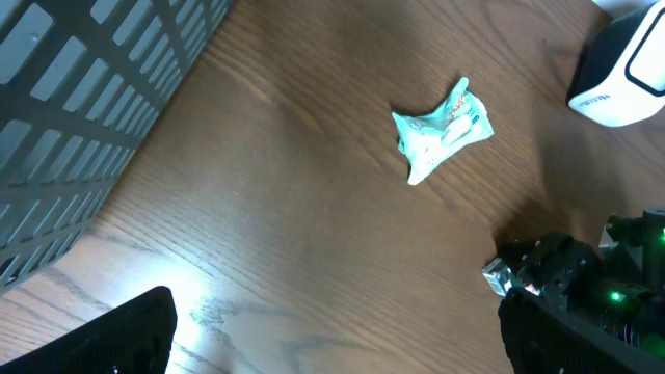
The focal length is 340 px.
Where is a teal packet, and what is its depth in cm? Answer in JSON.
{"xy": [434, 134], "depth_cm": 36.0}
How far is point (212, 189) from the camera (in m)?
0.339
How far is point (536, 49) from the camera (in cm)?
43.1
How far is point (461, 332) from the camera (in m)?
0.404
